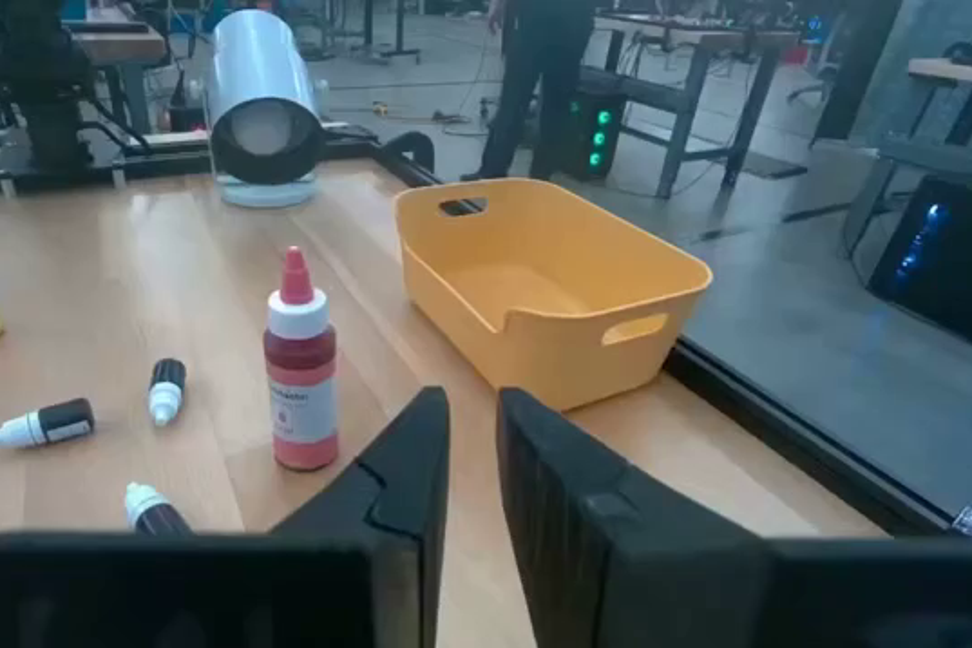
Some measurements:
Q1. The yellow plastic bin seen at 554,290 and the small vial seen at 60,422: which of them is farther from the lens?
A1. the yellow plastic bin

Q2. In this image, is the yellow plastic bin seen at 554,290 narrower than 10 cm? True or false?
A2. false

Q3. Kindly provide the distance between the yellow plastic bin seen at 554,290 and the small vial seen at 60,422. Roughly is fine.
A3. 0.35 m

